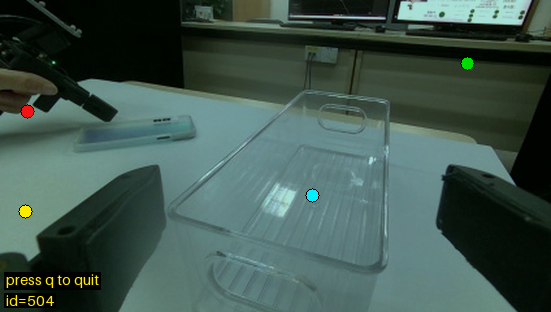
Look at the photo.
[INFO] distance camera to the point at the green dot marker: 4.3 feet
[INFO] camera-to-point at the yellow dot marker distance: 0.8 feet
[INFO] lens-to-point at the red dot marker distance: 1.5 feet
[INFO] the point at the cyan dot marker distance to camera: 0.9 feet
